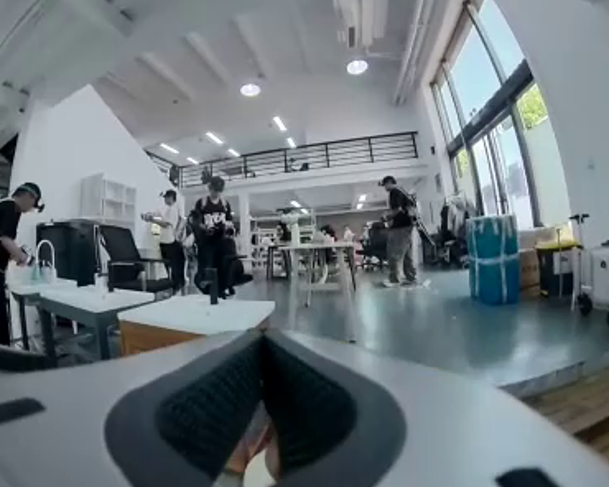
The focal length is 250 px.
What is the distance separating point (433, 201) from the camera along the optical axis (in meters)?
6.460

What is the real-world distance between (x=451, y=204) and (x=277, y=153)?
16.714ft

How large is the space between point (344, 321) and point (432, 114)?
19.354 feet

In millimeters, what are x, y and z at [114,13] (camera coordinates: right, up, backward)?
(-1433, 1774, -1082)

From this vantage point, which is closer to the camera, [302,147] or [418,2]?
[418,2]

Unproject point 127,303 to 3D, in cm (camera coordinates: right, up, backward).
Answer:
(-98.1, -37.2, -119.0)

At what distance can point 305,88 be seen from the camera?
21.858 ft

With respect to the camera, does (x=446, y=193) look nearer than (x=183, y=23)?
No

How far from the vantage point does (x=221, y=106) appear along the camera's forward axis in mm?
6795

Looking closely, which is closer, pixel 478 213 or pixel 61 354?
pixel 61 354

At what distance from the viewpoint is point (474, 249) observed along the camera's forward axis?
2673 mm

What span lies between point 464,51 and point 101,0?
19.145ft

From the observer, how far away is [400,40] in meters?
4.896

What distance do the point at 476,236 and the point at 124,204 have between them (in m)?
5.360

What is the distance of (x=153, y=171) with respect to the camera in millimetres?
4732

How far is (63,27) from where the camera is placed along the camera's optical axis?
1002mm

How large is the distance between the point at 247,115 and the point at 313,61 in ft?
8.553

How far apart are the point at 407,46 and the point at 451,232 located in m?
4.351

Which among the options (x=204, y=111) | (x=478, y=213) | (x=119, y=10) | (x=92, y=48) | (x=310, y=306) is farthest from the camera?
(x=204, y=111)

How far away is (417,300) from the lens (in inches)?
121.44

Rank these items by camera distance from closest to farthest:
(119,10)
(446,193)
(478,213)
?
1. (119,10)
2. (478,213)
3. (446,193)

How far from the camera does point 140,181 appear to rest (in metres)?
4.279

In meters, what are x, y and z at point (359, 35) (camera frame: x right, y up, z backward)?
(1.502, 4.855, -4.718)
